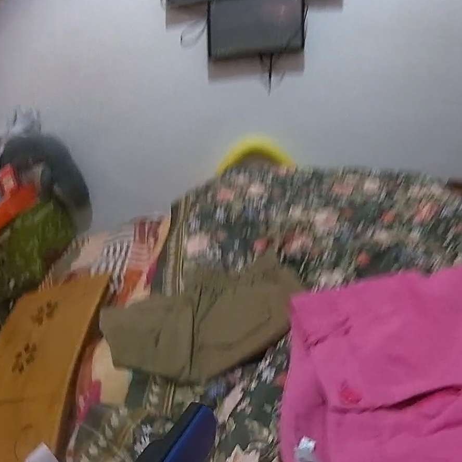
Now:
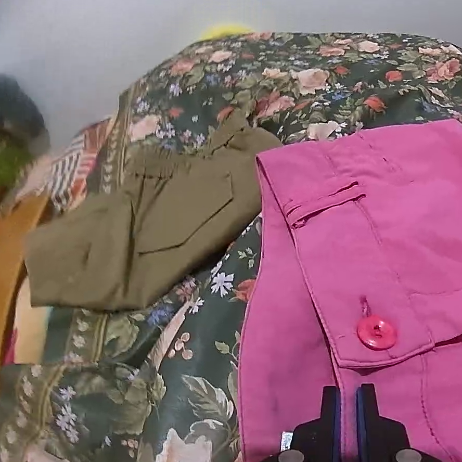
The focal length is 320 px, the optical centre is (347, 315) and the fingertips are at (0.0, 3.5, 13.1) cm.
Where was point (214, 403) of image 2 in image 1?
[261, 435]
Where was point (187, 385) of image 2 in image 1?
[247, 425]
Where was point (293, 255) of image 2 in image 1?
[309, 360]
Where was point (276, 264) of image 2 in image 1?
[299, 367]
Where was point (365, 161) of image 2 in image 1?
[353, 306]
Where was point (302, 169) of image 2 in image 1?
[316, 311]
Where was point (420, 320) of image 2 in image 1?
[375, 394]
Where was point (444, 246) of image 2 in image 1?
[392, 358]
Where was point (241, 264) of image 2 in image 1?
[278, 366]
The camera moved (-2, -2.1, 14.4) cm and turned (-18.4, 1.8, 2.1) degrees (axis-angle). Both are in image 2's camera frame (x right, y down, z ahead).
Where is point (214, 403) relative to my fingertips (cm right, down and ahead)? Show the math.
Match in image 1: (261, 435)
Lens distortion: too large to triangulate
Depth: about 13.8 cm
Right of the camera: about -6.3 cm
Down from the camera: about 4.2 cm
From the fingertips = (right, down, depth) - fingertips = (-6.3, 4.2, 13.8) - (0.0, 3.5, 13.1) = (-6.3, 0.7, 0.7) cm
Between the fingers? no
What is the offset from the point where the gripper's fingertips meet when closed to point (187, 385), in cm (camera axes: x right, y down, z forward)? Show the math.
Match in image 1: (247, 425)
Lens distortion: too large to triangulate
Depth: about 13.9 cm
Right of the camera: about -7.8 cm
Down from the camera: about 3.4 cm
From the fingertips = (right, down, depth) - fingertips = (-7.8, 3.4, 13.9) - (0.0, 3.5, 13.1) = (-7.8, -0.1, 0.8) cm
Between the fingers? no
